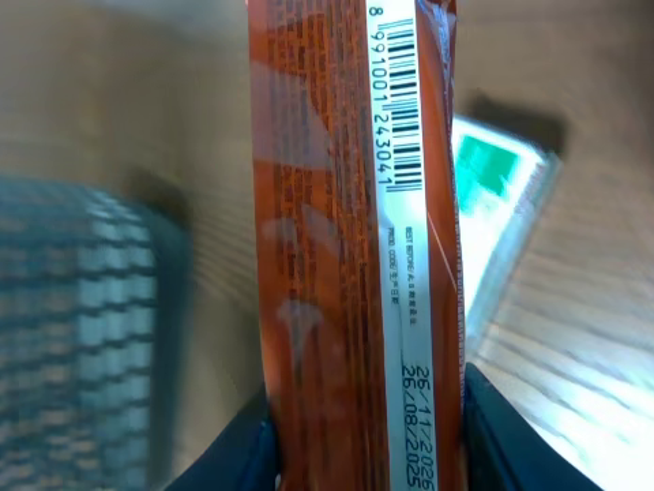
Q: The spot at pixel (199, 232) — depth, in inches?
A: I'd estimate 18.2 inches.
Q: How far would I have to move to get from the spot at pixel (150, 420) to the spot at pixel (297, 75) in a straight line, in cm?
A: roughly 46.0 centimeters
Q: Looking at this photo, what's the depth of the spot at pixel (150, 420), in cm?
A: Depth: 45.3 centimeters.
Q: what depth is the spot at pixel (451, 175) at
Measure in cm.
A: Maybe 7.1 centimeters.
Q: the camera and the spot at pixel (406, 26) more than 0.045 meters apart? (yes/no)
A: Yes
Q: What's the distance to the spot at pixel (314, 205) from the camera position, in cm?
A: It's about 7.4 centimeters away.
